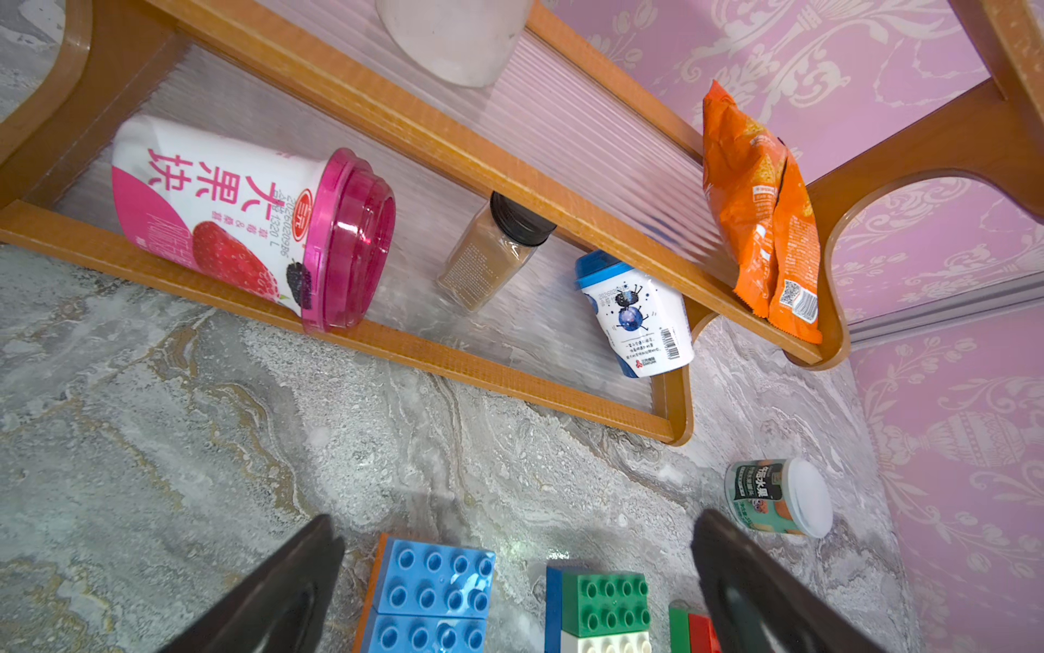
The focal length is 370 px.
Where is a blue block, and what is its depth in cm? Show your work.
Position in the image: (433, 581)
Opposite edges: (379, 575), (491, 587)
Size in pixels = √((491 − 379)² + (587 − 575)²) = 113 px
Real size ≈ 6.5 cm
Depth = focal length × real size ÷ size in pixels = 370 × 6.5 ÷ 113 = 21.3 cm
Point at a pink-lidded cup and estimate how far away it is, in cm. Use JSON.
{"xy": [280, 223], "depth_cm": 17.6}
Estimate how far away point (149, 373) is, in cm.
20.2
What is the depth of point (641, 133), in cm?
25.4
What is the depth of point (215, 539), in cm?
19.4
